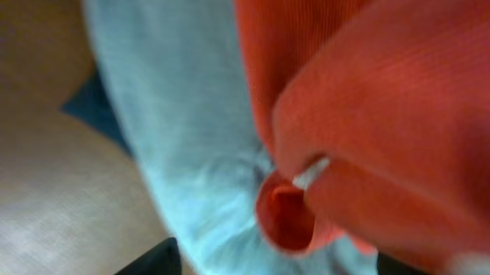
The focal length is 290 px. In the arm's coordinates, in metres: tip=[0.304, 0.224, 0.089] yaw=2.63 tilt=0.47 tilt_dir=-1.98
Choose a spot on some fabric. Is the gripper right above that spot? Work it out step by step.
Fabric: at (404, 81)
Going straight down, the gripper lands at: (281, 236)
Offset right in the image: about 0.029 m
Offset up in the image: about 0.048 m
Image right, in the arm's axes = (cos(yaw), sin(yaw)) = (cos(2.63), sin(2.63)) = (-0.872, 0.490)
Image up, in the arm's axes = (-sin(yaw), cos(yaw)) = (-0.490, -0.872)
Move = offset right * image right + offset up * image up = 0.029 * (-0.872, 0.490) + 0.048 * (-0.490, -0.872) = (-0.049, -0.028) m
Target = tip + move = (0.304, 0.224) + (-0.049, -0.028) = (0.255, 0.196) m
Length of the move = sqrt((-0.049)^2 + (-0.028)^2) = 0.056 m
Lined up (within 0.02 m)? 0.056 >= 0.02, so no
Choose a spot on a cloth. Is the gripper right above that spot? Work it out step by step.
Cloth: at (164, 35)
Going straight down, the gripper lands at: (281, 236)
Offset right in the image: about -0.040 m
Offset up in the image: about 0.073 m
Image right, in the arm's axes = (cos(yaw), sin(yaw)) = (cos(2.63), sin(2.63)) = (-0.872, 0.490)
Image up, in the arm's axes = (-sin(yaw), cos(yaw)) = (-0.490, -0.872)
Move = offset right * image right + offset up * image up = -0.040 * (-0.872, 0.490) + 0.073 * (-0.490, -0.872) = (-0.001, -0.083) m
Target = tip + move = (0.304, 0.224) + (-0.001, -0.083) = (0.303, 0.141) m
Length of the move = sqrt((-0.001)^2 + (-0.083)^2) = 0.083 m
Lined up (within 0.02 m)? 0.083 >= 0.02, so no
